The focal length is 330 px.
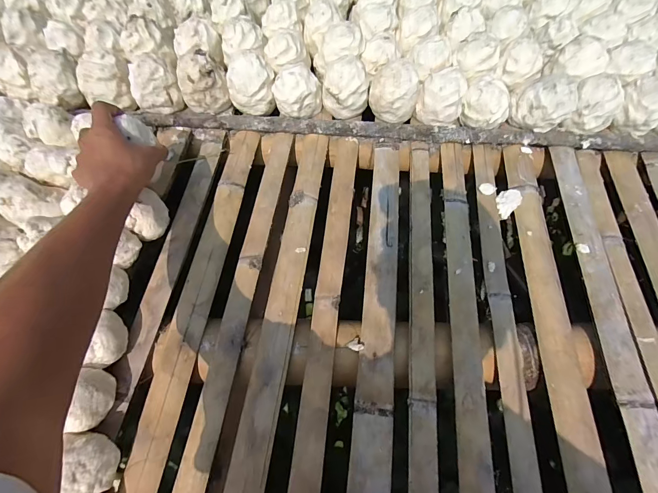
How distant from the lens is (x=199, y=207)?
1.723ft

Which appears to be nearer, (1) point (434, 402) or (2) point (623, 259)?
(1) point (434, 402)

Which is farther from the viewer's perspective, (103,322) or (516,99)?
(516,99)

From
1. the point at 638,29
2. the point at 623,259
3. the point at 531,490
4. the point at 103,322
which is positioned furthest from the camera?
the point at 638,29

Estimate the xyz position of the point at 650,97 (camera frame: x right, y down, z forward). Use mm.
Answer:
(516, -239, 524)

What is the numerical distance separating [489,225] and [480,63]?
0.969ft

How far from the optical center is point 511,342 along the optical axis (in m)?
0.425

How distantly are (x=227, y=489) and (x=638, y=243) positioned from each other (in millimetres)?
659

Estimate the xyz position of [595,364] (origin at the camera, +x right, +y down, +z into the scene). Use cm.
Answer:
(34.4, 15.3, 42.2)

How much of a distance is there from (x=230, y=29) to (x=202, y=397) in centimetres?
59.6

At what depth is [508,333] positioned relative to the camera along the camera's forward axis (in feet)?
1.410

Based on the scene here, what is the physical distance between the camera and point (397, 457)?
0.365m

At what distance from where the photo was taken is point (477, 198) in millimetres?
534

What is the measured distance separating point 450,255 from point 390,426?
24.5 cm

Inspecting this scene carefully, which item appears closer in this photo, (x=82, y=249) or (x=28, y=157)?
(x=82, y=249)

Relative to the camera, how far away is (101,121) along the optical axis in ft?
1.347

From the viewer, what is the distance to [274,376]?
402 millimetres

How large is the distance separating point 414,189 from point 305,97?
24.4cm

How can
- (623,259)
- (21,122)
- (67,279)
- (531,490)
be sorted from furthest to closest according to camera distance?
(21,122) → (623,259) → (531,490) → (67,279)

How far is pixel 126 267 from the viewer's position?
1.480 ft

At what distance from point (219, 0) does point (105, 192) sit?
0.489 meters

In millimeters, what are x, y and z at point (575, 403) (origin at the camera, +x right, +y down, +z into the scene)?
(292, 185, 387)

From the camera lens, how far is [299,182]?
548 mm
